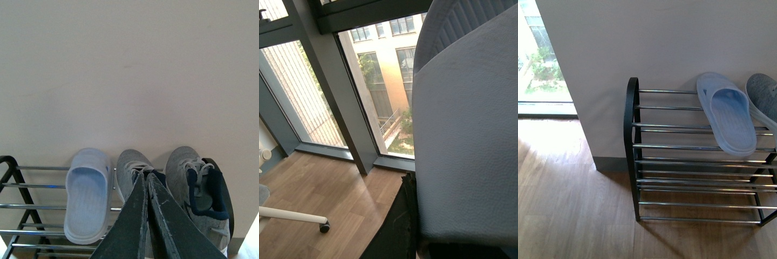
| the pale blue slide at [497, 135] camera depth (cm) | 5.9 |
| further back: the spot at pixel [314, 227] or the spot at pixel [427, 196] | spot at pixel [314, 227] |
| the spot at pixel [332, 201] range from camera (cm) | 122.8 |
